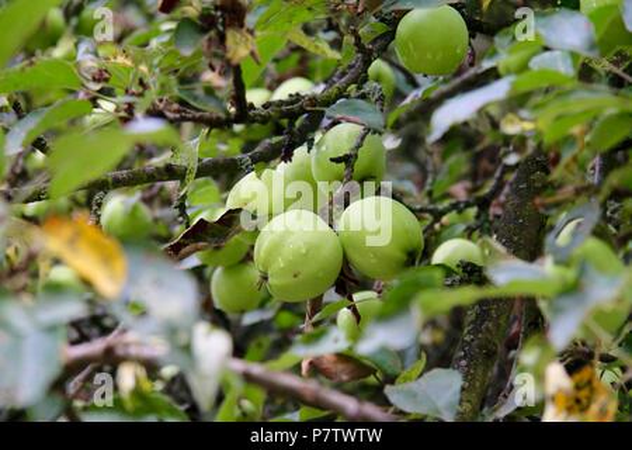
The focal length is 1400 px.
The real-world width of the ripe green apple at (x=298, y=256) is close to 6.8 cm.
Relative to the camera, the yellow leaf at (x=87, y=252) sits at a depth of 72.7 cm.
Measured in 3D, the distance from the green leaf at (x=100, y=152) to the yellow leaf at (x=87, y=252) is 5.7 cm.
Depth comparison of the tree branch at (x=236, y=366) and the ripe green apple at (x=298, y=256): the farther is the ripe green apple.
